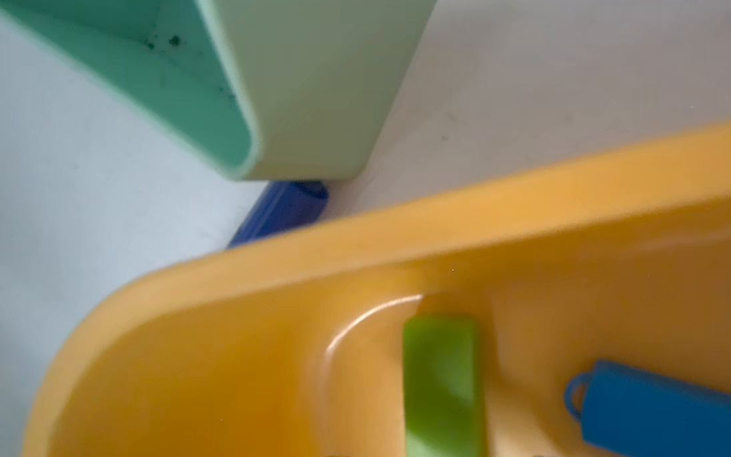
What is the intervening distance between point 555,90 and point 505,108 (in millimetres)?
12

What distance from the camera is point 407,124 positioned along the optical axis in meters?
0.114

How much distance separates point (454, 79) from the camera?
108mm

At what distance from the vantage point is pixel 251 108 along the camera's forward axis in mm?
75

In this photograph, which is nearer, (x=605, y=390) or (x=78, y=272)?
(x=605, y=390)

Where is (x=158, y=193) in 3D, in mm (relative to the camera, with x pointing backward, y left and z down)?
(-153, 64, -10)

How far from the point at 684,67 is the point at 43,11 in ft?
0.483

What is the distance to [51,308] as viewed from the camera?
0.593ft

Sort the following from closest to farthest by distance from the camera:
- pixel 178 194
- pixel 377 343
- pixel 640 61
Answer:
pixel 640 61 → pixel 377 343 → pixel 178 194

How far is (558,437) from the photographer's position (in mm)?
104

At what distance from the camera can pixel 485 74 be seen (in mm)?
104

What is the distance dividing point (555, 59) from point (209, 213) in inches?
4.20

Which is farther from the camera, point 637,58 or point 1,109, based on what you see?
point 1,109

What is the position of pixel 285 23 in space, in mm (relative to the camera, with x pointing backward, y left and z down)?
(-73, 12, -30)

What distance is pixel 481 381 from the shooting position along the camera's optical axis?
108mm

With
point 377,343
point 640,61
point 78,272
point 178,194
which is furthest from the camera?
point 78,272

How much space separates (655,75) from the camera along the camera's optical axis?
8.8 centimetres

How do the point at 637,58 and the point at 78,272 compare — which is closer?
the point at 637,58

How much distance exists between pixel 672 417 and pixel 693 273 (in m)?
0.029

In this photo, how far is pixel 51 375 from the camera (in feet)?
0.267

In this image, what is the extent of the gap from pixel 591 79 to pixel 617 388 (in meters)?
0.063

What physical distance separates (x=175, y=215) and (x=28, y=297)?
0.257ft

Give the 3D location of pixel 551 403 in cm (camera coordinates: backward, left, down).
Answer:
(-10.4, -4.6, 4.0)
